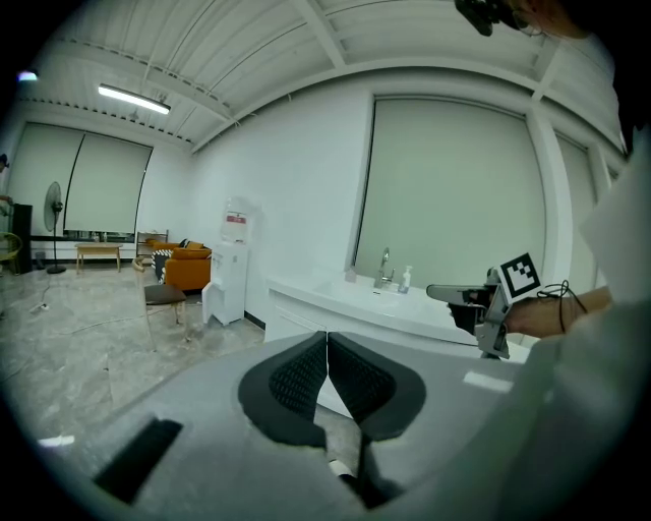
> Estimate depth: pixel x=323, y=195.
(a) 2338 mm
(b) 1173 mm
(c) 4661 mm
(b)
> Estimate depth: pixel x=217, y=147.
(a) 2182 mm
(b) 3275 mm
(a)
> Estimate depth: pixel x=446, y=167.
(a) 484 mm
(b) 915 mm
(b)
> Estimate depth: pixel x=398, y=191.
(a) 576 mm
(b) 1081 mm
(b)
